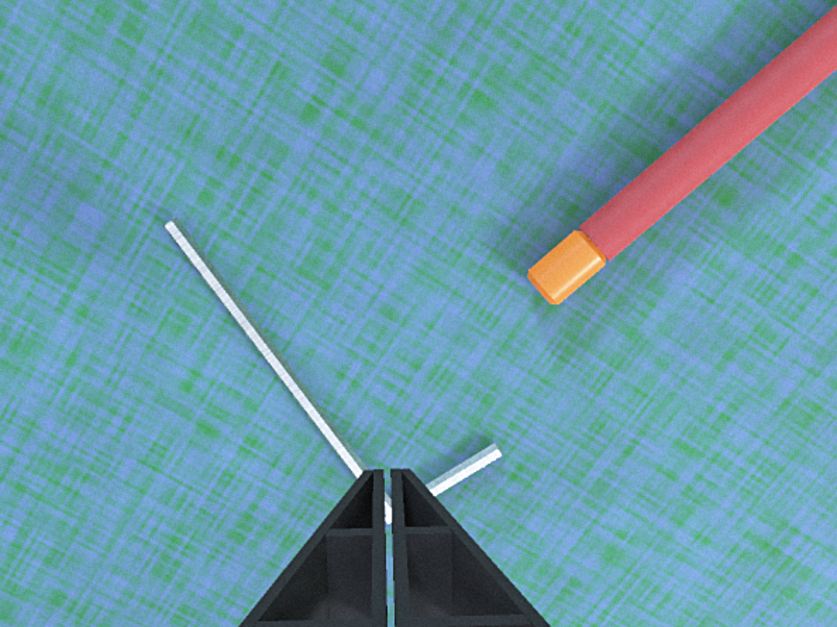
What's the approach-axis offset to the pen at pixel (743, 117) from the fingertips? In millimetres, please. Number only. 27
how about the spot at (489, 181), up or down from the tool axis in the gripper cam? up
Does the end effector have to travel left to line up with the hex key at pixel (293, 379)? Yes.
How far must I push the gripper forward so the fingertips line up with the hex key at pixel (293, 379)? In millimetres, please. Number only. 32
How do I reposition the tool tip sideways and up or down so it's aimed at the pen at pixel (743, 117)? In millimetres, please. right 64, then up 61
How far left or right should I steer the arm to line up with the spot at (414, 438)? In millimetres, please. right 6
